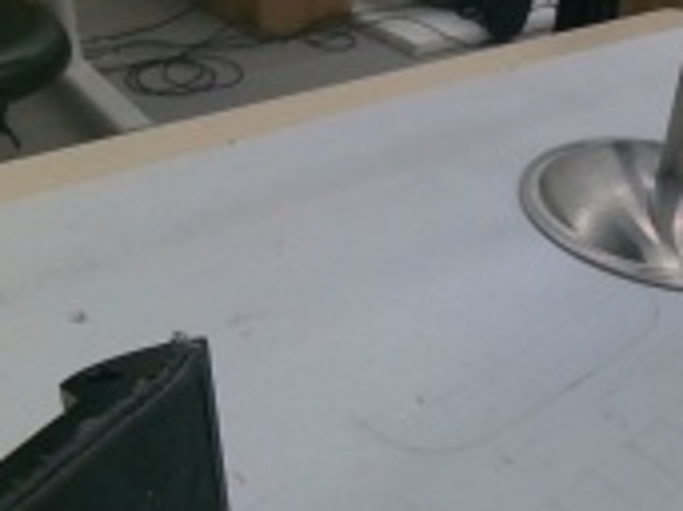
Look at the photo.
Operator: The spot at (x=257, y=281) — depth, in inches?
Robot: 14.1
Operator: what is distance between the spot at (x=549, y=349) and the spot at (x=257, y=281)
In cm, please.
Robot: 11.8
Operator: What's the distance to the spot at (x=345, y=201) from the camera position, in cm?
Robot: 41.1
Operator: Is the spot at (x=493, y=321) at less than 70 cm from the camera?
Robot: yes
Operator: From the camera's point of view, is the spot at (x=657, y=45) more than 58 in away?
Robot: no
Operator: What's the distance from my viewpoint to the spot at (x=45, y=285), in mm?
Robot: 357
